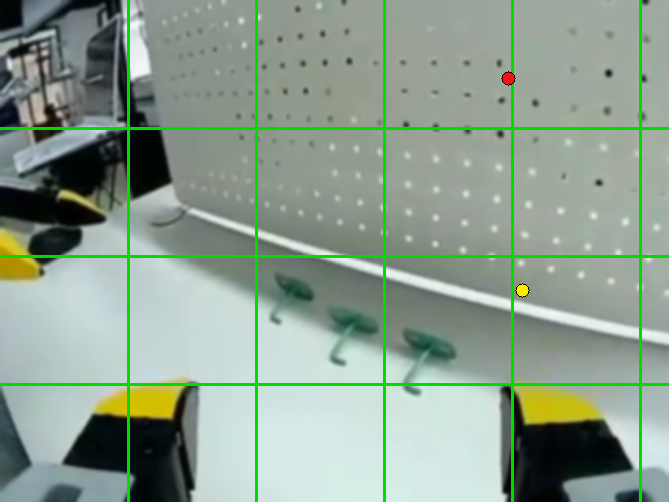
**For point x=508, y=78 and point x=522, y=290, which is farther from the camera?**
Point x=522, y=290

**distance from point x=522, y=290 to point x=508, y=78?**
17.4 cm

